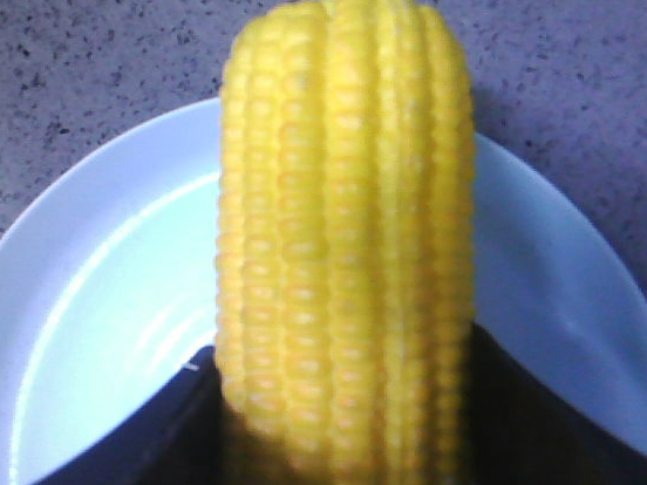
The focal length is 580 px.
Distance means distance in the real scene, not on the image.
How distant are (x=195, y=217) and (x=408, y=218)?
0.09 m

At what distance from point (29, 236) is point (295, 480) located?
0.350 ft

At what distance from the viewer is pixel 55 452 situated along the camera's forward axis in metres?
0.16

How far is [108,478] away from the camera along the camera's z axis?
0.07m

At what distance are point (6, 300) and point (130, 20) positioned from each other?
0.312 ft

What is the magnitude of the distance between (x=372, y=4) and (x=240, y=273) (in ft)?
0.18

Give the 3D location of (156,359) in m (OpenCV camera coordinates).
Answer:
(-0.046, 0.032, 0.162)

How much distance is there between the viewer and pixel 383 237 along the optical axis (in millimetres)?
96

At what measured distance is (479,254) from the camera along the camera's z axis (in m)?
0.15

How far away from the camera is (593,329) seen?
5.35 inches

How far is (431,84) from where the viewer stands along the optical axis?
103 mm

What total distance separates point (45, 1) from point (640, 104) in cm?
19.0

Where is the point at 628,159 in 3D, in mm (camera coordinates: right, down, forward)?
(82, -22, 154)

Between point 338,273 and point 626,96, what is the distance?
11.1cm

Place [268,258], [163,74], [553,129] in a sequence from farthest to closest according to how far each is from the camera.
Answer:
1. [163,74]
2. [553,129]
3. [268,258]

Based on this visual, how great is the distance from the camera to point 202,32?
183mm

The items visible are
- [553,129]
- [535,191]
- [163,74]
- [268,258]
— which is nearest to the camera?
[268,258]

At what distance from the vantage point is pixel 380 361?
0.313 feet

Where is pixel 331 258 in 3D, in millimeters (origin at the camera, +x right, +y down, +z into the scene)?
(1, 3, 96)

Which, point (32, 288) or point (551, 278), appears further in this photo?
point (32, 288)

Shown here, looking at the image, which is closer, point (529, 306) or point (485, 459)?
point (485, 459)

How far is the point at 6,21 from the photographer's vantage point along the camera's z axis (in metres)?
0.20

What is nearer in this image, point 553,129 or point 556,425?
point 556,425
